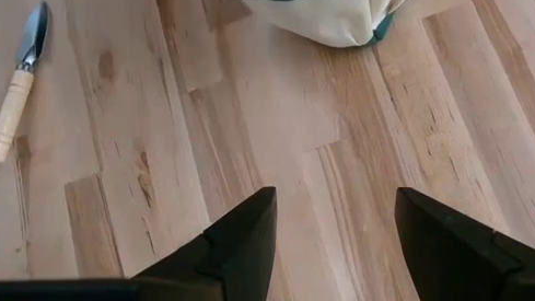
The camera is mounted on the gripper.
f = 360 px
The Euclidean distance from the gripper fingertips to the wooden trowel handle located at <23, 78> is 39 centimetres.
